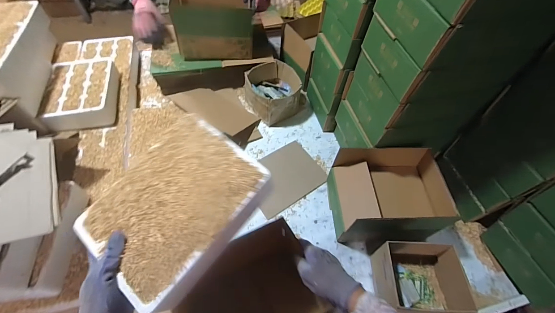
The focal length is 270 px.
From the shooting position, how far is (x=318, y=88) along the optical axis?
92.5cm

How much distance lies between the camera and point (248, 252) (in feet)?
2.126

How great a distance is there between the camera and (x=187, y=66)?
0.933 meters

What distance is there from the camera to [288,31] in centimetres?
101.5

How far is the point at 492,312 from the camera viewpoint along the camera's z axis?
0.605 meters

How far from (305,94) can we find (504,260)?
2.563 feet

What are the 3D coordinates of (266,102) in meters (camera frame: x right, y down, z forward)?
(-0.037, -0.173, 0.867)

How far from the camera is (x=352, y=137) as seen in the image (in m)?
0.785

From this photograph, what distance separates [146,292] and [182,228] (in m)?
0.087

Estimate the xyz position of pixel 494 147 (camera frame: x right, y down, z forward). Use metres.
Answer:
(0.537, -0.023, 0.661)

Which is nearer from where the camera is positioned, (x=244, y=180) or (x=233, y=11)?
(x=244, y=180)

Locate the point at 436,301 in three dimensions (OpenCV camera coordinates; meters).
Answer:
(0.372, 0.339, 0.626)

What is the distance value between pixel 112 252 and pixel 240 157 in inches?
8.39

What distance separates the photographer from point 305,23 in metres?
1.074

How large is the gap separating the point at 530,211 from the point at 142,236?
2.551ft

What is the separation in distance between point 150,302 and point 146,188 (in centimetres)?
15.2

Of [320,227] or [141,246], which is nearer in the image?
[141,246]

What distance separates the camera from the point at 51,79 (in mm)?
838

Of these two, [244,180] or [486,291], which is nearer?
[244,180]

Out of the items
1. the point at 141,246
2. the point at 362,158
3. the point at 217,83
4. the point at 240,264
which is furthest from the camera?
the point at 217,83

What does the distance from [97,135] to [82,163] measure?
10.5cm

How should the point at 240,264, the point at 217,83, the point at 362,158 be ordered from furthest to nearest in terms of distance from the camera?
1. the point at 217,83
2. the point at 362,158
3. the point at 240,264

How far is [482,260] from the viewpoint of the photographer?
71.3 cm
